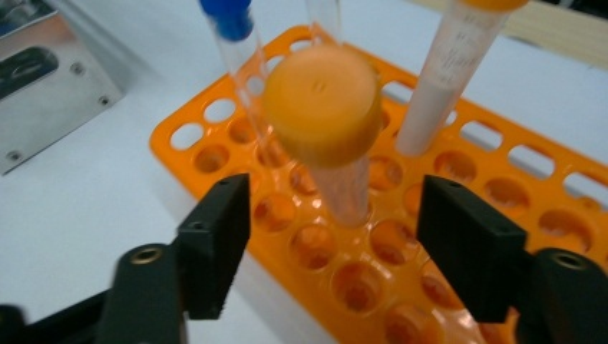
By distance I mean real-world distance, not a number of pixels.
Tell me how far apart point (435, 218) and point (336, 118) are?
0.164 feet

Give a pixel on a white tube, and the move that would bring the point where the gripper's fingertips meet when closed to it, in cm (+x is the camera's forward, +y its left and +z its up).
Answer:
[443, 79], offset (-1.2, -3.7, 3.7)

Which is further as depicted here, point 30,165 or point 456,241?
point 30,165

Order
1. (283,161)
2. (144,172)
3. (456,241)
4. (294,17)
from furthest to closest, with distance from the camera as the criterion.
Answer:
(294,17) → (144,172) → (283,161) → (456,241)

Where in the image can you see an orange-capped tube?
(326,113)

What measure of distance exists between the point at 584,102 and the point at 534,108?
0.031 meters

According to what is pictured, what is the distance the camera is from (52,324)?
0.180 ft

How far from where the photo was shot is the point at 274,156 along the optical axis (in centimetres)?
14.8

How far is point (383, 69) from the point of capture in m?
0.171

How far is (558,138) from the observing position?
191 millimetres

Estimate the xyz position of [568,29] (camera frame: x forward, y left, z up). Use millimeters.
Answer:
(271, -232, 125)

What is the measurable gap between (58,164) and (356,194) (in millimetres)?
237

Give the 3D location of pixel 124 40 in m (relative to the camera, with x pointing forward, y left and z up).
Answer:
(0.301, 0.175, 0.128)

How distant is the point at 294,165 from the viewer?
0.143 metres

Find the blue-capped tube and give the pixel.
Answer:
(234, 43)

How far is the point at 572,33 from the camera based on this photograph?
0.268 meters

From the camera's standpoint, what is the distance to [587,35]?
265 mm

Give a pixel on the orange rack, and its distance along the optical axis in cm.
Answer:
[502,154], 13.6 cm

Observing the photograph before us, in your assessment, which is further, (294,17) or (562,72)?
(294,17)

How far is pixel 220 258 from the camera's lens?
7.0cm

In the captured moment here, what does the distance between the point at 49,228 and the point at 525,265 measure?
24.8 centimetres
